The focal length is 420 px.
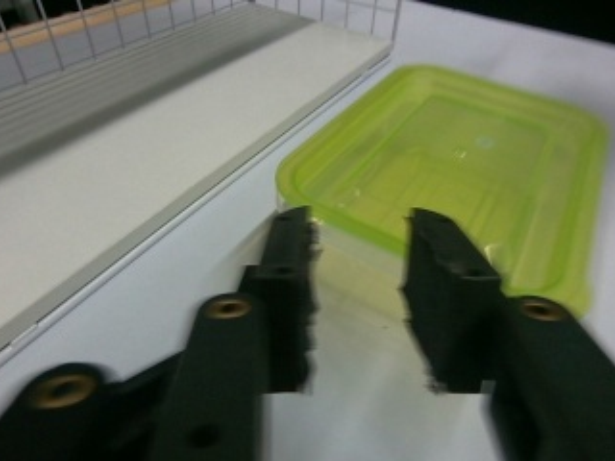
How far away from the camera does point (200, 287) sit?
18.2 centimetres

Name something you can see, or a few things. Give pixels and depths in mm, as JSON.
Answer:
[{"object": "container", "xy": [452, 156], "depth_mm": 256}]

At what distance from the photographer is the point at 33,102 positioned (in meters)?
0.254

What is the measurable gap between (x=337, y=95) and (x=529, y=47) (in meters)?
0.247

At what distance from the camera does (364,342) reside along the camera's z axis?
16.6cm

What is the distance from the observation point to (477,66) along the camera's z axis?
37.2cm

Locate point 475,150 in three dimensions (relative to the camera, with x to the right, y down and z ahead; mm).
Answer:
(107, -51, 261)

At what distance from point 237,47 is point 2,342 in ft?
0.872

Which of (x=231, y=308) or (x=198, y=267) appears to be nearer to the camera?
(x=231, y=308)

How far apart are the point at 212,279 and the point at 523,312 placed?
0.139 metres

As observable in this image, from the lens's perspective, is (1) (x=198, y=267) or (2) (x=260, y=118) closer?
(1) (x=198, y=267)

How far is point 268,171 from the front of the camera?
242 millimetres

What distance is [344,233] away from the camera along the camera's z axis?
0.447 ft

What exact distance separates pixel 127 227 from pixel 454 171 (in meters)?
0.181

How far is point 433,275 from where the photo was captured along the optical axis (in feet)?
0.277

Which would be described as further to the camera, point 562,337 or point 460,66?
point 460,66

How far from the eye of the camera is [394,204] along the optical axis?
0.738 ft

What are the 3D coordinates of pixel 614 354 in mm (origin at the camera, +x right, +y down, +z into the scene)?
(126, 51, 166)
